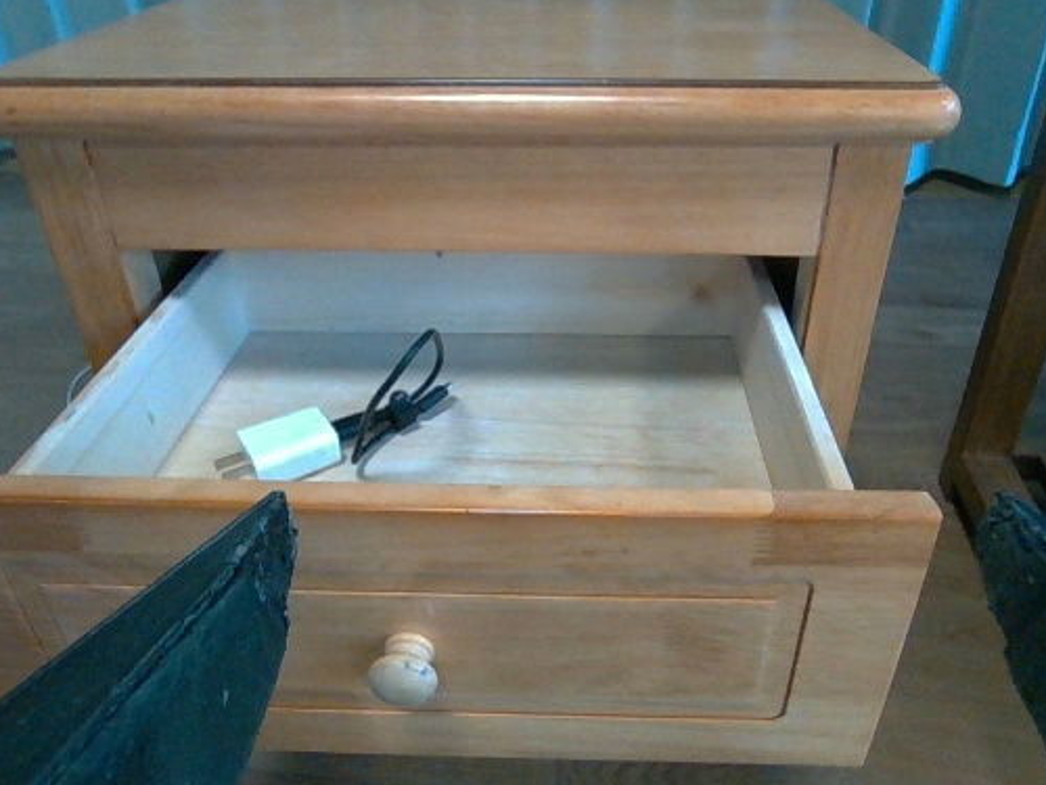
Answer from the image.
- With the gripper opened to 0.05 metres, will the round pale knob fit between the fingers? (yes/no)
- Yes.
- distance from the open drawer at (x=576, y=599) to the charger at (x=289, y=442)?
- Around 0.210 metres.
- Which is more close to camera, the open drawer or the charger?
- The open drawer.
